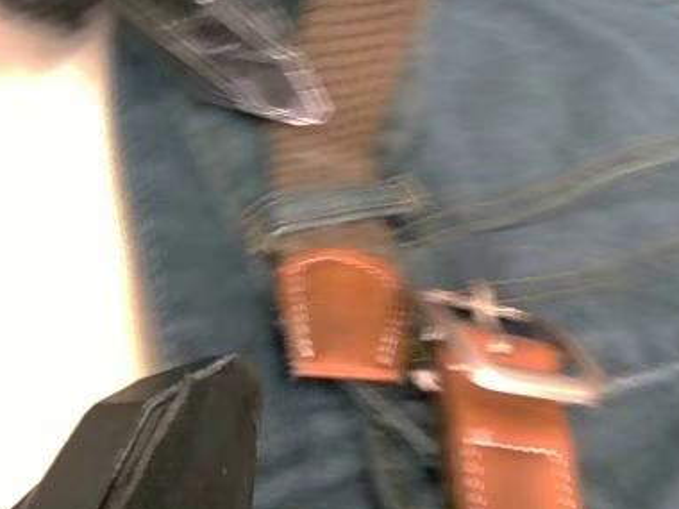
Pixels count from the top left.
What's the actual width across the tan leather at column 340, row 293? approximately 3.0 centimeters
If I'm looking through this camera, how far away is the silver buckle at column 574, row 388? approximately 16.8 centimeters
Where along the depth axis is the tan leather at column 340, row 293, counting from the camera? approximately 17.2 centimeters
